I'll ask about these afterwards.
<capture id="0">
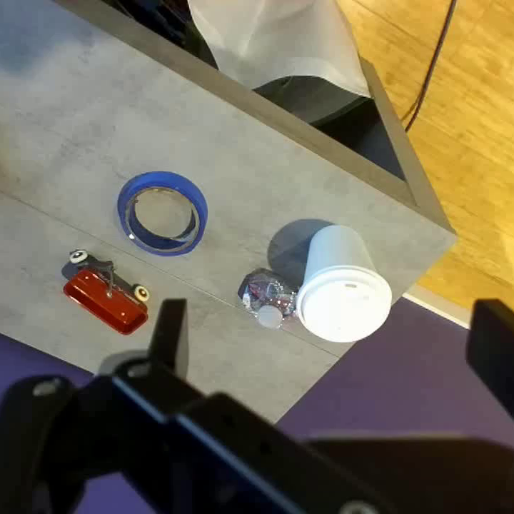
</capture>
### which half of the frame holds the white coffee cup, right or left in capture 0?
right

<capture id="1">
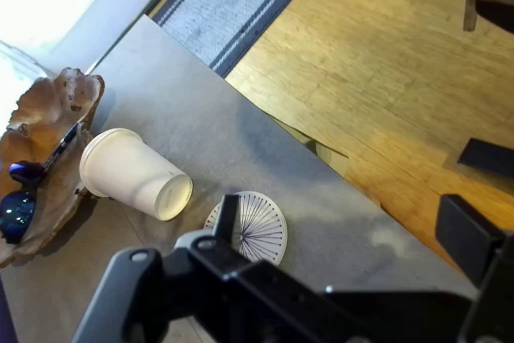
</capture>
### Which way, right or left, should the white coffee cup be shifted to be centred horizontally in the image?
right

